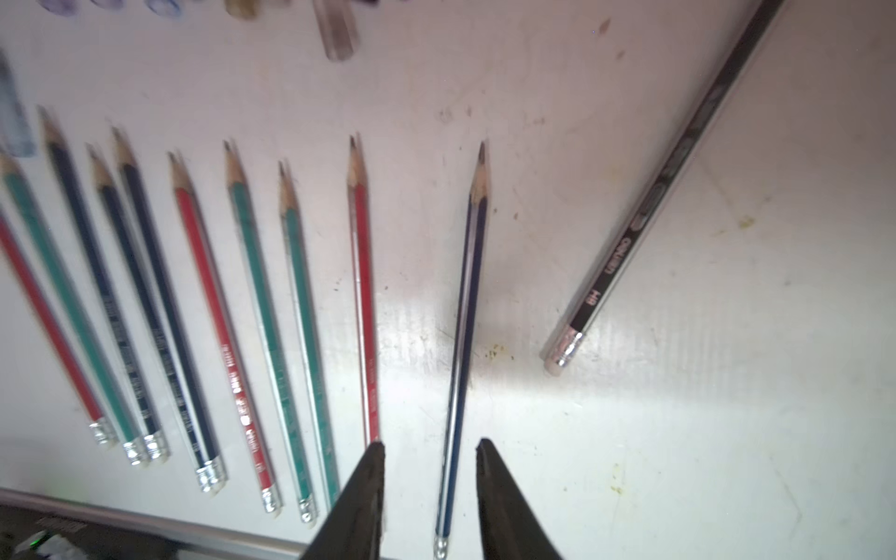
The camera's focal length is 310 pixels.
Input: Are the gripper and the blue pencil at pixel <465, 315> aligned to within 0.048m? Answer yes or no.
Output: Yes
Input: How far past the fingertips, in the pointing direction, is the blue pencil at pixel <465, 315>? [metres]
Output: 0.048
